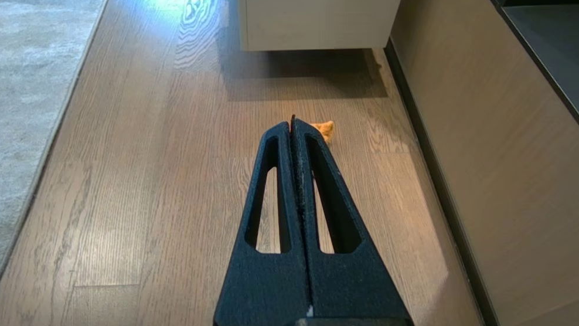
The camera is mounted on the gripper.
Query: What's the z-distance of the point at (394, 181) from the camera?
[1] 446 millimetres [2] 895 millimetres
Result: 2
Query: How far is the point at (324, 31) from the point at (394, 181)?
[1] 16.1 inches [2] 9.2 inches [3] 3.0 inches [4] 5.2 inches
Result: 1
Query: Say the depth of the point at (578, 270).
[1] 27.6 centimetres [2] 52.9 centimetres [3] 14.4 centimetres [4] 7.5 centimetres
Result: 2
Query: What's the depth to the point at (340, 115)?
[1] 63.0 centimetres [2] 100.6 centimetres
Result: 2
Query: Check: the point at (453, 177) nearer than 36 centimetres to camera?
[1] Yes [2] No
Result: 2
